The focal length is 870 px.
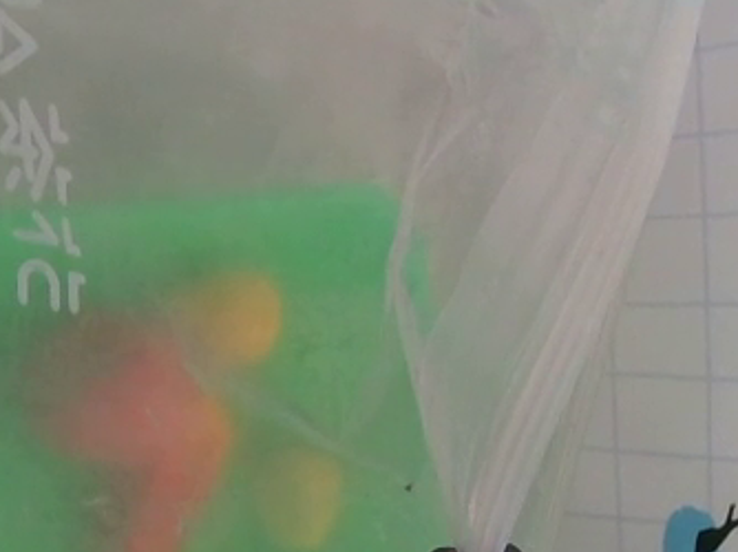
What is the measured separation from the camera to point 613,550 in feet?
2.54

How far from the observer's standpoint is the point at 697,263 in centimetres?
73.0

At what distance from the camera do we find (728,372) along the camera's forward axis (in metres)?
0.71

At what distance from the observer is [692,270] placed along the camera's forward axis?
2.399 feet

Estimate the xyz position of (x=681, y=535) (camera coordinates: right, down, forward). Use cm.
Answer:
(27.7, 23.0, 73.8)

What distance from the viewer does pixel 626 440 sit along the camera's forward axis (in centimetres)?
76.4

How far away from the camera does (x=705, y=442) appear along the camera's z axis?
28.59 inches

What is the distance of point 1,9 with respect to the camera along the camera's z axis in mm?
391

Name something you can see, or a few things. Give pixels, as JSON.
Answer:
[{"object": "zipper", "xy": [610, 246]}]

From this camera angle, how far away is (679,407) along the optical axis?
0.74 m
